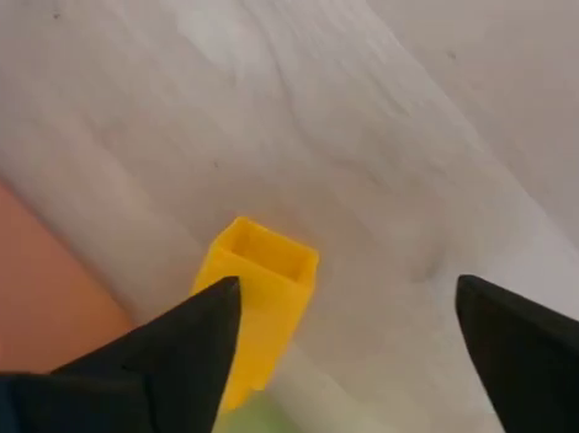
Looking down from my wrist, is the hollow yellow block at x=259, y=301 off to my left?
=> Yes.
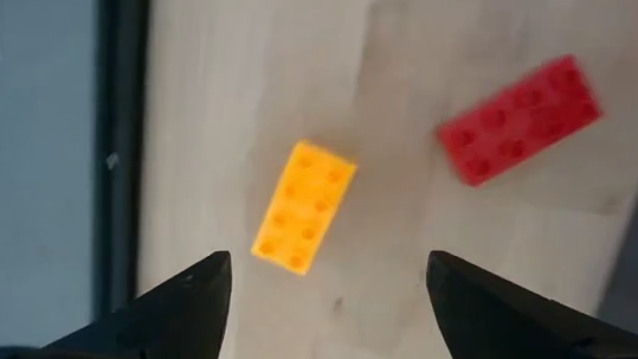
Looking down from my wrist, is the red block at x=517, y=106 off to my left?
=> No.
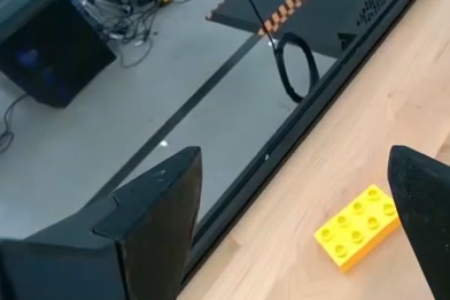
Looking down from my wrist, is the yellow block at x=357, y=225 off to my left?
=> No.
